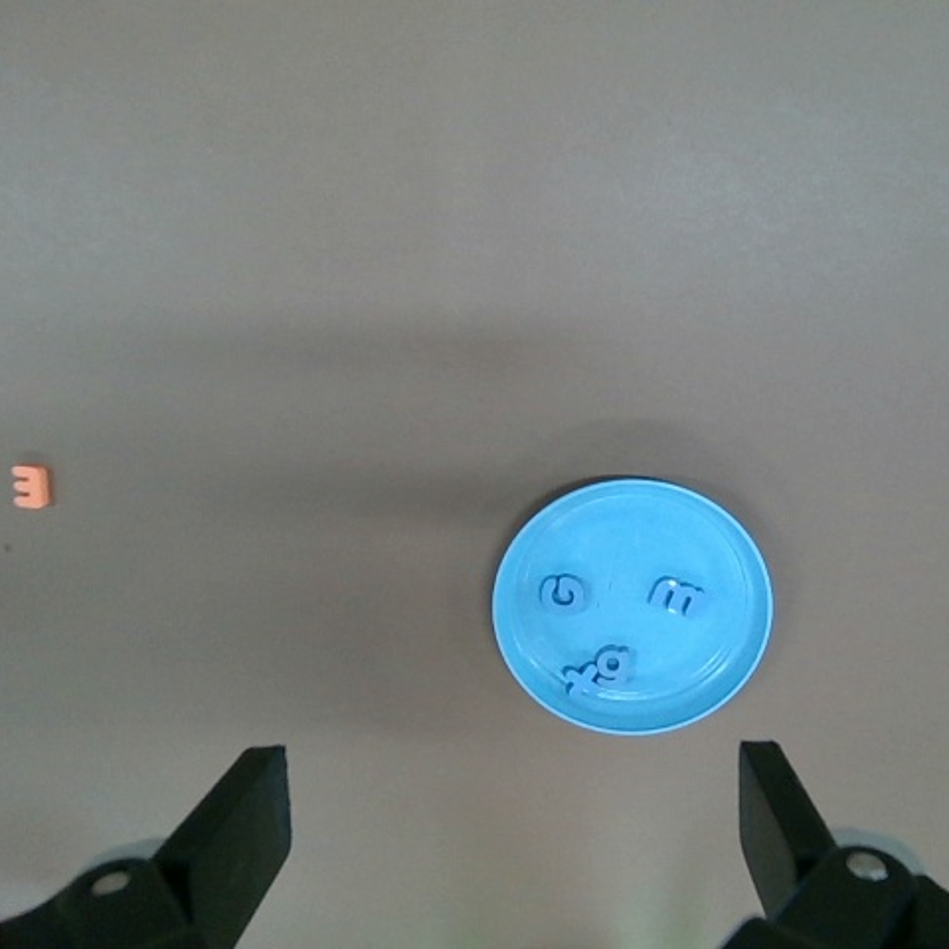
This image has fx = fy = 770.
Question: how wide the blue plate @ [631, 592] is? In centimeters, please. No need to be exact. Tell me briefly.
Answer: Roughly 20 cm.

